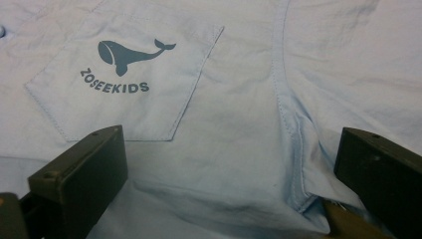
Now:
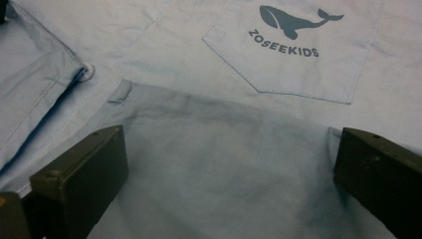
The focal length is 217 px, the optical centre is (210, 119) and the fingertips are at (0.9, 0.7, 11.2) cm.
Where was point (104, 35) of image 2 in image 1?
out of view
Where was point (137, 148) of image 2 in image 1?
out of view
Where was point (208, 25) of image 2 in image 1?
[37, 69]
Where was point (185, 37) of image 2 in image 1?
[5, 85]
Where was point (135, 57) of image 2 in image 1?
out of view
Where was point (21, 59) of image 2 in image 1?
out of view
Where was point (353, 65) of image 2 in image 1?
[182, 95]
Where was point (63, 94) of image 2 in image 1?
out of view
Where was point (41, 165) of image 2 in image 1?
out of view
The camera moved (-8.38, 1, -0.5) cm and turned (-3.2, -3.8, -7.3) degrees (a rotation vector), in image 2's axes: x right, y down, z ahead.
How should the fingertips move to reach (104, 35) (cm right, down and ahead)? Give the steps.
Same point in image 1: out of view, so can't triangulate
Depth ≈ 12.7 cm
Right of the camera = (x − centre x) × depth / focal length = (104 − 210) × 12.7 / 217 = -6.2 cm
Down from the camera = (y − centre y) × depth / focal length = (35 − 119) × 12.7 / 217 = -4.9 cm
From the fingertips = (right, down, depth) − fingertips = (-6.2, -4.9, 12.7) − (0.9, 0.7, 11.2) = (-7.1, -5.6, 1.5) cm
Between the fingers? no
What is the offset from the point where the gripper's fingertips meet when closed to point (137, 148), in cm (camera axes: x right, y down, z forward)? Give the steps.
Same point in image 1: out of view, so can't triangulate
Depth ≈ 10.0 cm
Right of the camera = (x − centre x) × depth / focal length = (137 − 210) × 10.0 / 217 = -3.4 cm
Down from the camera = (y − centre y) × depth / focal length = (148 − 119) × 10.0 / 217 = 1.3 cm
From the fingertips = (right, down, depth) − fingertips = (-3.4, 1.3, 10.0) − (0.9, 0.7, 11.2) = (-4.3, 0.6, -1.2) cm
Between the fingers? maybe
